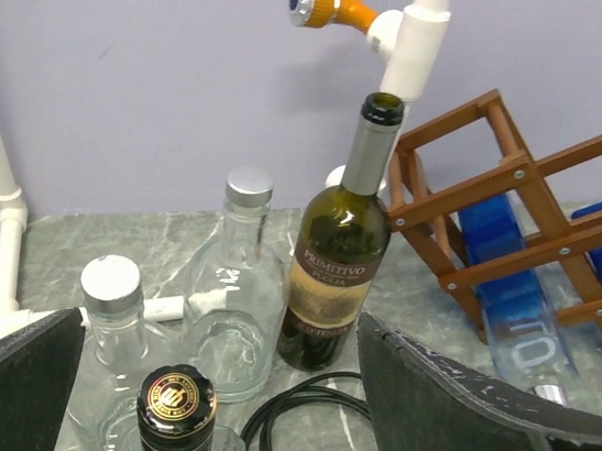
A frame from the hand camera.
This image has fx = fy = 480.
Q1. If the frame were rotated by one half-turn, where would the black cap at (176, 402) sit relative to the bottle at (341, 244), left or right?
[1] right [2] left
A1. [1]

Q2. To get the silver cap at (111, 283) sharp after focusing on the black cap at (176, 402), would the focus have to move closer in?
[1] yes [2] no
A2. [2]

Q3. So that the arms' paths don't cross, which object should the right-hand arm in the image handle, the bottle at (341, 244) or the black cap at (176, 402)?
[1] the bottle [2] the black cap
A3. [1]

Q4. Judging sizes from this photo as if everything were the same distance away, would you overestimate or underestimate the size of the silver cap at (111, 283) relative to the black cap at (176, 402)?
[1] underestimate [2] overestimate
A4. [1]

